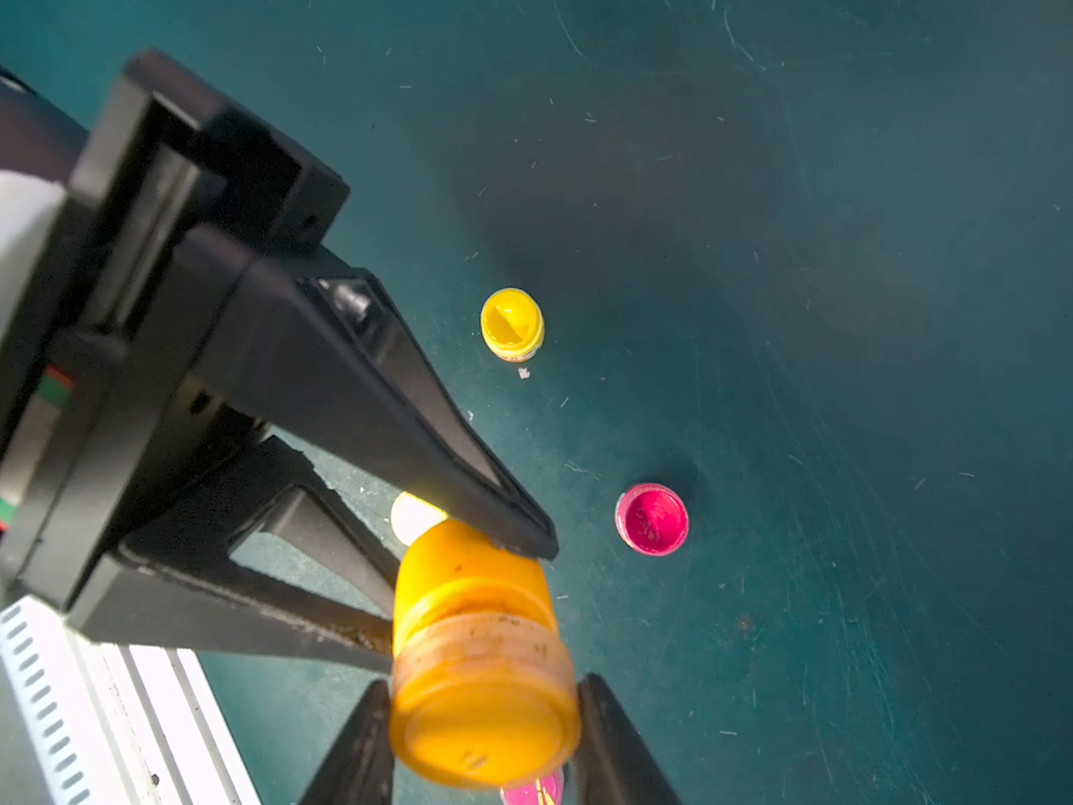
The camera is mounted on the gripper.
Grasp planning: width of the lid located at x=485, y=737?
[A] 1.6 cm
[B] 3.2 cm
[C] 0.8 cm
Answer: [B]
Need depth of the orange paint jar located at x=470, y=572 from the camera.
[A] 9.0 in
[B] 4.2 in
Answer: [B]
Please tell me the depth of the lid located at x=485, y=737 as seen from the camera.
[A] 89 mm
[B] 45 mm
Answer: [A]
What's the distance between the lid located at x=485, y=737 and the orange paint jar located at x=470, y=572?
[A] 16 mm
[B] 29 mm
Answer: [B]
